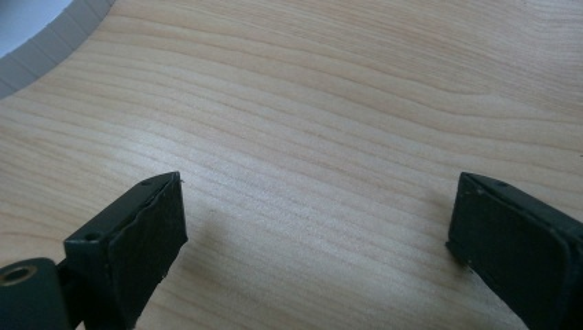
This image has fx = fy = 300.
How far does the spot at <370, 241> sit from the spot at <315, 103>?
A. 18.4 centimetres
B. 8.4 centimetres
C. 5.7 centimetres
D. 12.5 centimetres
C.
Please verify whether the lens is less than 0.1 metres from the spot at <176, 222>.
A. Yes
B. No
A.
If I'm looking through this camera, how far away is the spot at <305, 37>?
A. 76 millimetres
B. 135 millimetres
B.
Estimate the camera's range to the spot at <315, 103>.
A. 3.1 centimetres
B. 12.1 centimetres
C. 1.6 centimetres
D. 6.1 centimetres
B.
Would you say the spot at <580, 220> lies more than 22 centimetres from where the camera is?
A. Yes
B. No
B.
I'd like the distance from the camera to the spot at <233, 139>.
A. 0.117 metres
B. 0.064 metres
A.
